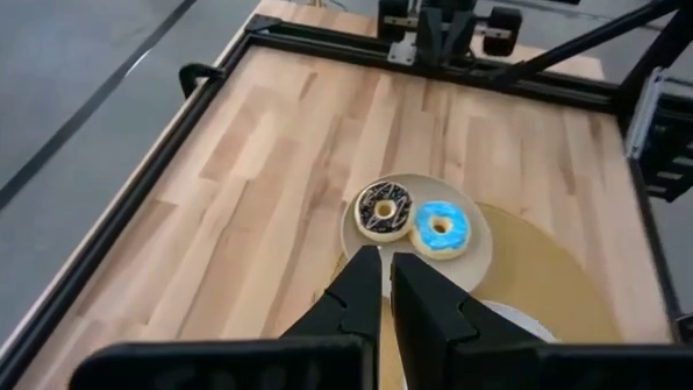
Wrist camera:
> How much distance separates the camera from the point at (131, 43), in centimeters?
212.7 centimeters.
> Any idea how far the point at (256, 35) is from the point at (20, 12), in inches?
94.0 inches.
